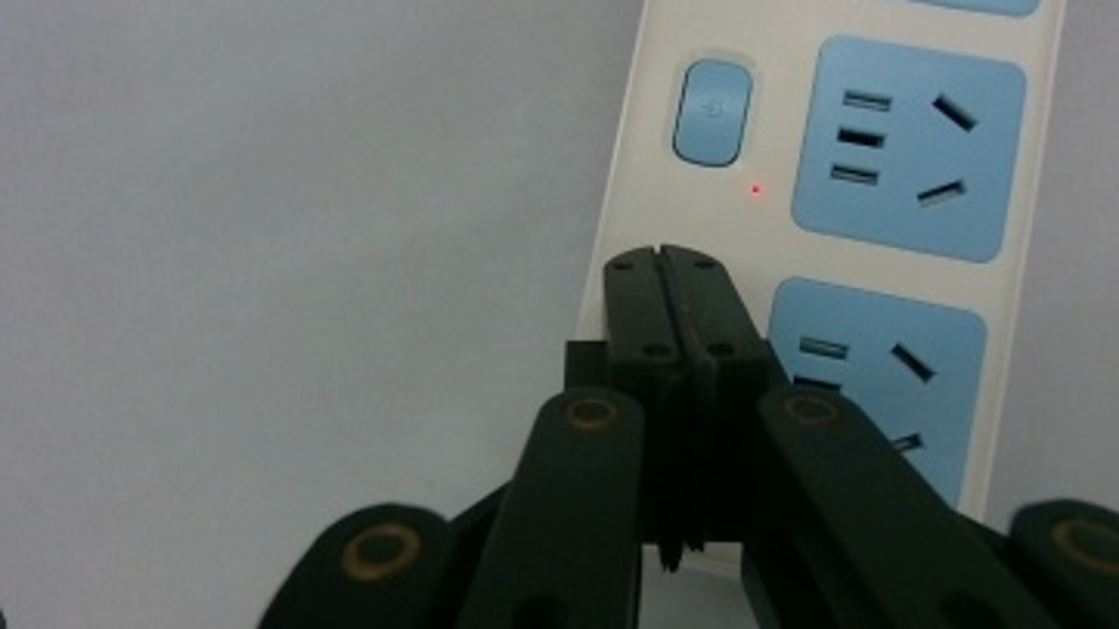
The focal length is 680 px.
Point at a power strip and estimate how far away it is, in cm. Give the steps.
Location: (835, 125)
Edges: (620, 132), (1033, 201)
Size in the image = √((1033 − 620)² + (201 − 132)²) = 419 px
Real size ≈ 6.9 cm
Distance = focal length × real size / size in the image = 680 × 6.9 / 419 = 11.2 cm
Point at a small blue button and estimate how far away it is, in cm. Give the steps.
Location: (717, 91)
Edges: (704, 165), (720, 64)
Size in the image = √((720 − 704)² + (165 − 64)²) = 102 px
Real size ≈ 1.8 cm
Distance = focal length × real size / size in the image = 680 × 1.8 / 102 = 12.0 cm
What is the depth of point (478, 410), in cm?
14.4
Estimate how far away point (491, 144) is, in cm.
14.9
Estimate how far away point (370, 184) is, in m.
0.150
